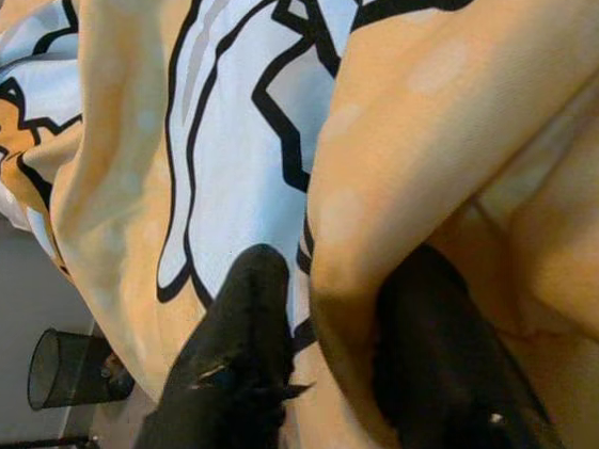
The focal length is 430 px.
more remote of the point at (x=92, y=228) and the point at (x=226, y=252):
point at (x=92, y=228)
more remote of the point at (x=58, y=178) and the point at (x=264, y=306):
point at (x=58, y=178)
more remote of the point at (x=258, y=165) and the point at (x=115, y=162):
point at (x=115, y=162)
